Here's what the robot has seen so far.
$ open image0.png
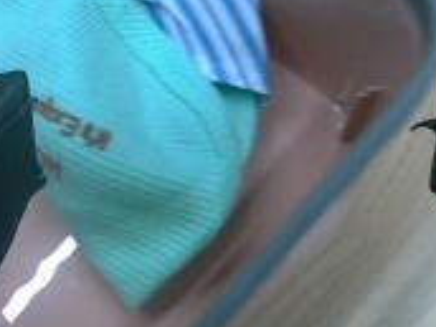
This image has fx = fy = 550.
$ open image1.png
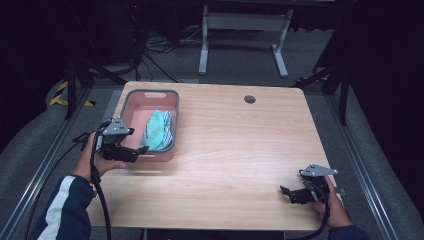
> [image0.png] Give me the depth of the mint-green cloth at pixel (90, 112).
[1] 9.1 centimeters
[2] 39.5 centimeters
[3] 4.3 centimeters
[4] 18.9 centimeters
[4] 18.9 centimeters
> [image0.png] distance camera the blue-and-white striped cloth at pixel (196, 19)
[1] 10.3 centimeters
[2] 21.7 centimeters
[2] 21.7 centimeters
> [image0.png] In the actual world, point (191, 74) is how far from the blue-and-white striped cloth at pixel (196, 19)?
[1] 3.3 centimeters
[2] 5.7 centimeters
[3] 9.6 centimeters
[1] 3.3 centimeters
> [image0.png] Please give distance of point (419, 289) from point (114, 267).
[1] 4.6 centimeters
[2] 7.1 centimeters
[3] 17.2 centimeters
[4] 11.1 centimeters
[4] 11.1 centimeters
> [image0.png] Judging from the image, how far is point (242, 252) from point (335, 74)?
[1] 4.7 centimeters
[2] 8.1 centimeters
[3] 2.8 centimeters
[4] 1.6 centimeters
[2] 8.1 centimeters
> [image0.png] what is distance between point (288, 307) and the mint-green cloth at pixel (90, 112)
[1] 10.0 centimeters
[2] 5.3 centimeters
[1] 10.0 centimeters
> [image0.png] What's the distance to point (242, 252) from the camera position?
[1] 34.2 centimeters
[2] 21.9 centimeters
[2] 21.9 centimeters
